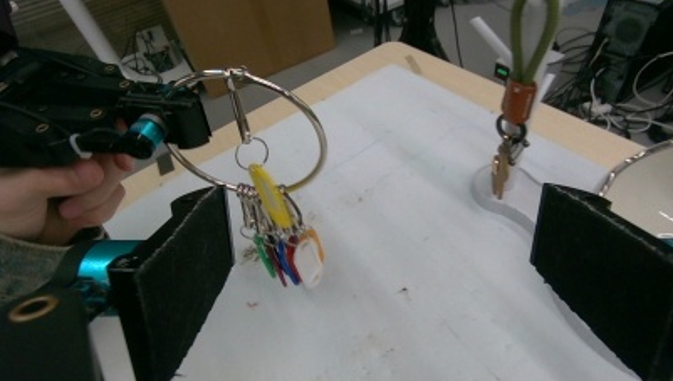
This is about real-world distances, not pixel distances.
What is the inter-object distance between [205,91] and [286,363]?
1.810m

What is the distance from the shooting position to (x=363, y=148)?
44.9 cm

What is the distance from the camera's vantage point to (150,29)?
1.984 meters

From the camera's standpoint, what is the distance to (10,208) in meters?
0.187

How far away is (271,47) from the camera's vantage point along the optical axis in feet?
5.983

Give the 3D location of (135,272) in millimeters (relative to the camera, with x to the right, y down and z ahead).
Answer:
(-34, 14, 61)

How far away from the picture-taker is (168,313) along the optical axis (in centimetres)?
7.0

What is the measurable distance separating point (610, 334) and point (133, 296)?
9.2 cm

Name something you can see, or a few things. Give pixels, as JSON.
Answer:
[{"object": "large wire key ring", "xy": [247, 128]}]

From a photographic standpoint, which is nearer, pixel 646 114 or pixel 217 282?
pixel 217 282

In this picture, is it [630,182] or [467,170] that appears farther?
[467,170]

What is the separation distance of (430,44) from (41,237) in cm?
137.1

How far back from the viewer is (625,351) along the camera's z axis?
7.0 centimetres

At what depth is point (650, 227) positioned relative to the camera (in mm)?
275

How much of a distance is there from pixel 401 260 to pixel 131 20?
2272 mm

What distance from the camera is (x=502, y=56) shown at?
0.912 ft

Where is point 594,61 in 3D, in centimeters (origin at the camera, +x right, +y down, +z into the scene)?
(96.9, -48.4, 133.4)

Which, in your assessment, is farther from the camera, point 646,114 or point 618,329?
point 646,114
